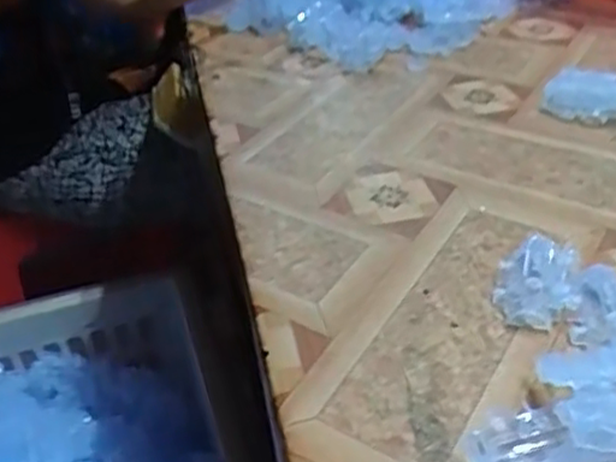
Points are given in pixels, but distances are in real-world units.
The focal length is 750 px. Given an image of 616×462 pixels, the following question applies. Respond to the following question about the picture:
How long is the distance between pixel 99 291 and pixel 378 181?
0.46 metres

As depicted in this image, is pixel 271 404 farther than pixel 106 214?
No

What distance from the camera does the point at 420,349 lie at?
0.39 meters

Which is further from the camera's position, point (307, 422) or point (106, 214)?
point (106, 214)

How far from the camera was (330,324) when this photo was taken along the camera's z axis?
0.41 m

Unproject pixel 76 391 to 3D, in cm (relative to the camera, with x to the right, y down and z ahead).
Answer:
(-27.1, 18.8, 88.2)

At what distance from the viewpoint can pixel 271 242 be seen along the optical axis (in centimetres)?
46.1

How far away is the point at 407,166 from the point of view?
1.753 ft

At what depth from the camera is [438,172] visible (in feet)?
1.72

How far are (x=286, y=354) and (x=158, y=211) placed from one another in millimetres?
479

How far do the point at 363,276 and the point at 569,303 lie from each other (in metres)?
0.12

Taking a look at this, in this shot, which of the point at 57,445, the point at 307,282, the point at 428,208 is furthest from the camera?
the point at 57,445

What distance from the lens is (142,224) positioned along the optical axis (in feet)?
2.82

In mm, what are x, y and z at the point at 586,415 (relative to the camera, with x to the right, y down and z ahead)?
(117, 77, 314)

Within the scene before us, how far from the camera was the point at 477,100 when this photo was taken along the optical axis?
610 mm

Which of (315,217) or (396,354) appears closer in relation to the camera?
(396,354)

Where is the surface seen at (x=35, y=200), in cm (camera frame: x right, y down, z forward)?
(-30.9, -3.5, 85.2)

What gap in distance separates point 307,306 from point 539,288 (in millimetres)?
127

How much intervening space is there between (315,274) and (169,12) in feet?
1.35

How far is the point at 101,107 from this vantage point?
79.3 centimetres

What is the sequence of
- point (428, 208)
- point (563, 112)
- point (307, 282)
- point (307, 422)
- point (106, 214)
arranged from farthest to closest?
point (106, 214) → point (563, 112) → point (428, 208) → point (307, 282) → point (307, 422)

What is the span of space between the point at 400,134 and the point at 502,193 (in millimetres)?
105

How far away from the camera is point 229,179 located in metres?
0.52
